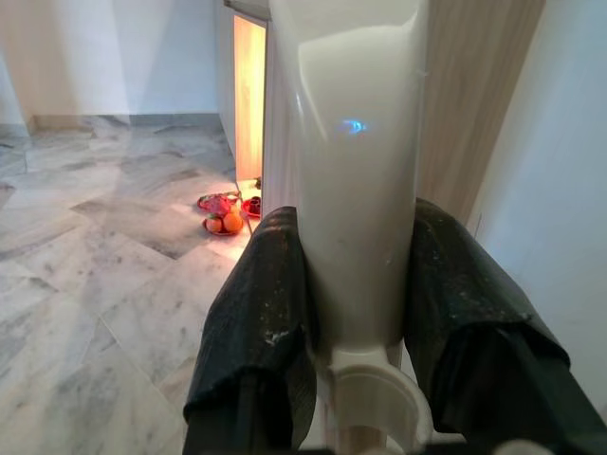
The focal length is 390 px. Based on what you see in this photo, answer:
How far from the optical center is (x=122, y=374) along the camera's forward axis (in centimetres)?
90.7

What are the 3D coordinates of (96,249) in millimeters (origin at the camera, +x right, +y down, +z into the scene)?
(-711, 91, 1303)

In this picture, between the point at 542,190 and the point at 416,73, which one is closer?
the point at 416,73

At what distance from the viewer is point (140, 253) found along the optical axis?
1.302 meters

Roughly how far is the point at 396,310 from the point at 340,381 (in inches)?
0.64

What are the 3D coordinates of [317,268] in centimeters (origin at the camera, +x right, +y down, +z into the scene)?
(0.2, 0.8, 6.8)

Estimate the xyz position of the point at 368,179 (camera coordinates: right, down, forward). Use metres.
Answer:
(0.010, -0.007, 0.061)

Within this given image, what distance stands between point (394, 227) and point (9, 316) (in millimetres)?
1287

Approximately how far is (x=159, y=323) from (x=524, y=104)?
1029 mm

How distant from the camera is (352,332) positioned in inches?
2.78

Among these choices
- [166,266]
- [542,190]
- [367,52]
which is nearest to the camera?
[367,52]

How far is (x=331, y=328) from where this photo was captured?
0.071 meters

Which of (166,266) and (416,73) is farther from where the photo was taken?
(166,266)

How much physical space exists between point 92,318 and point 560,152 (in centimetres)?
118.6

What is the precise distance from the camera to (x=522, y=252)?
0.820m

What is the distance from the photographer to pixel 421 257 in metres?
0.067

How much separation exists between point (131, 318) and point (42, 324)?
221 mm

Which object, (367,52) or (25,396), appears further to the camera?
(25,396)

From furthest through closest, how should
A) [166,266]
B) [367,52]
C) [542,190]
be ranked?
[166,266]
[542,190]
[367,52]

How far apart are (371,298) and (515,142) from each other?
2.930 feet

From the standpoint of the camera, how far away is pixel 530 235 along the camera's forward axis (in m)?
0.802

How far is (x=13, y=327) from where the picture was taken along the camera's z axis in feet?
3.278

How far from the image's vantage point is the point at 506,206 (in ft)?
2.789
